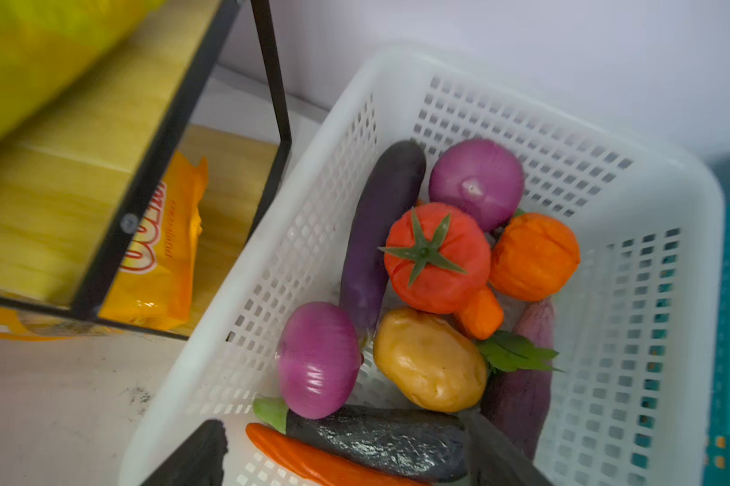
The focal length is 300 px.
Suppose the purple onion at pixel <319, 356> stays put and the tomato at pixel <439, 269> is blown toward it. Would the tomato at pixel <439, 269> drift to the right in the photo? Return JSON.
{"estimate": "no"}
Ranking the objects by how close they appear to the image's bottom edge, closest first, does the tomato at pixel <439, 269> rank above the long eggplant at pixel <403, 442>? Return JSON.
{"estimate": "no"}
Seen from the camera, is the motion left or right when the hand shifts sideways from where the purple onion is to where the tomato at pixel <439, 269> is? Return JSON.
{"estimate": "right"}
